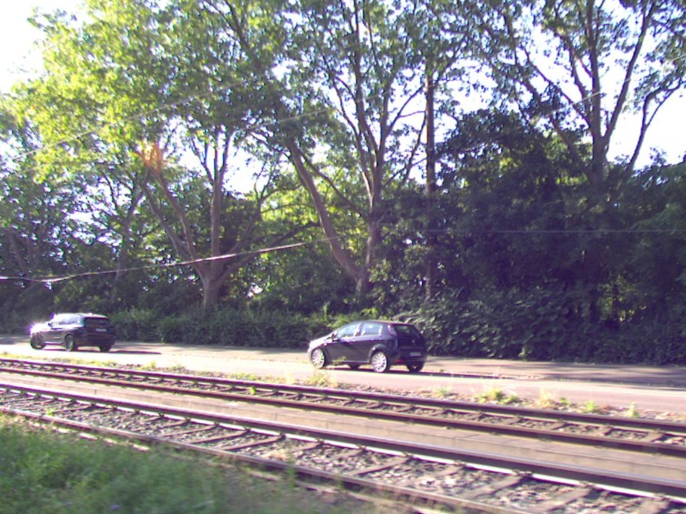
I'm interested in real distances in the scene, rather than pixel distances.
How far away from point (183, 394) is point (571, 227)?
46.4 feet

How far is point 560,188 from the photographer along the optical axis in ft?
81.2

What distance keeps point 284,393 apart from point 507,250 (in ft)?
45.2

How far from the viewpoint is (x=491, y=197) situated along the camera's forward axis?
2442cm

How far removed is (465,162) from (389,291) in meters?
6.39

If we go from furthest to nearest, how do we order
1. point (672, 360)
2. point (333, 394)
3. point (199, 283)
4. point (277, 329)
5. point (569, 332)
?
point (199, 283), point (277, 329), point (569, 332), point (672, 360), point (333, 394)

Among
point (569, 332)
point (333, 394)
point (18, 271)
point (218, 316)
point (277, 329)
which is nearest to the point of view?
point (333, 394)

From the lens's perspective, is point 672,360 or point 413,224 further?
point 413,224

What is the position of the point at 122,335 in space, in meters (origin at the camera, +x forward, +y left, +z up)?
(42.85, 11.83, -4.23)

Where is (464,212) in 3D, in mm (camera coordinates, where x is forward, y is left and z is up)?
(25178, -4132, 1474)

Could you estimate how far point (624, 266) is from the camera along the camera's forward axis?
2222cm

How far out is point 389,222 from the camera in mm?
28706

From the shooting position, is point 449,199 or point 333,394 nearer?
point 333,394

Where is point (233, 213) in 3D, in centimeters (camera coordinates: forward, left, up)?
(4511, 622, 243)

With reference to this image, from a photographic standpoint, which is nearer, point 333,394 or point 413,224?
point 333,394

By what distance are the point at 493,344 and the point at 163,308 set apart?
73.5 ft

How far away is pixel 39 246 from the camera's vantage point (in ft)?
179

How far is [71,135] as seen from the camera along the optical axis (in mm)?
38803

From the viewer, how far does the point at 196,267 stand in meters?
39.4

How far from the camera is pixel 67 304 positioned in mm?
48173

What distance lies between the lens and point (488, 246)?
25.6 m

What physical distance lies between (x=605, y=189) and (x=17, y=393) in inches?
678

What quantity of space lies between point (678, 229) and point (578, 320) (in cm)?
428
